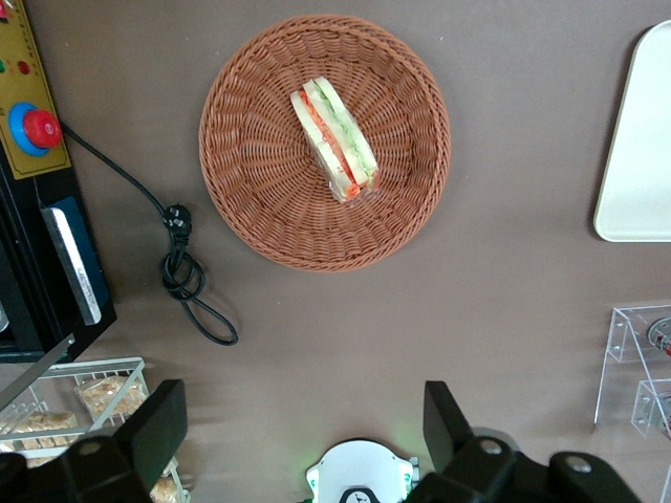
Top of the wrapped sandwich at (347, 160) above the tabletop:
12.8cm
